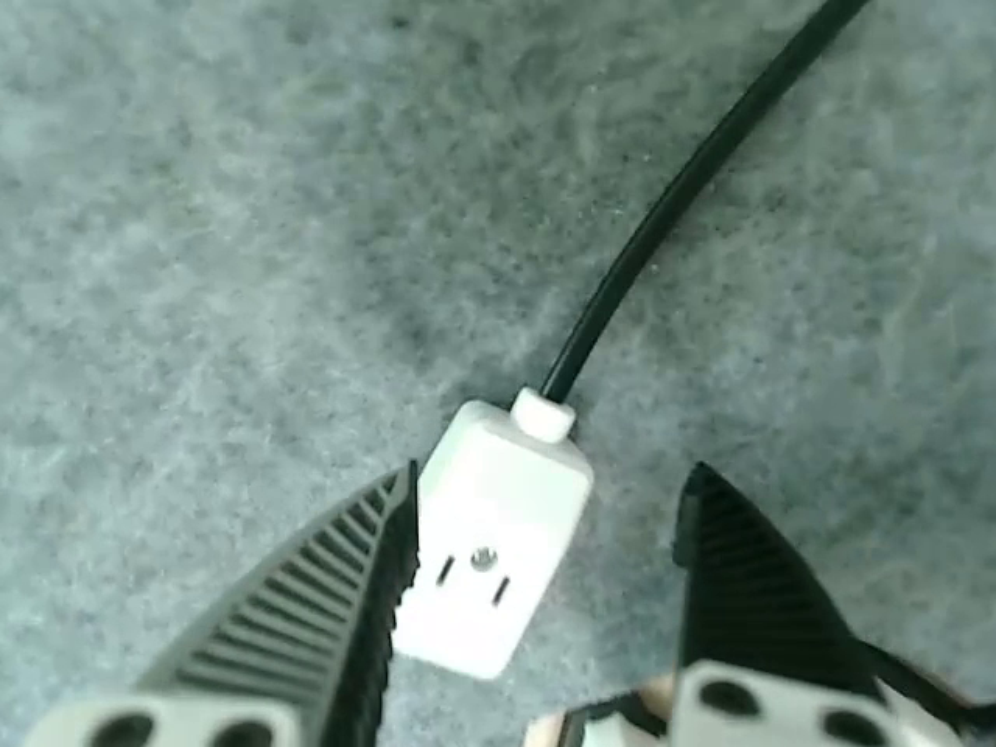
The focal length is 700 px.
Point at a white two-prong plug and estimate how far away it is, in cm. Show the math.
Location: (503, 483)
Endpoints: (433, 662), (540, 398)
Size in the image = sqrt((540 - 433)**2 + (662 - 398)**2) = 285 px
Real size ~ 5.9 cm
Distance from the camera = focal length * real size / size in the image = 700 * 5.9 / 285 = 14.5 cm
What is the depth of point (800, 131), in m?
0.129
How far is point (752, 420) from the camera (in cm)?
15.0
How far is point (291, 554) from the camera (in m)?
0.098
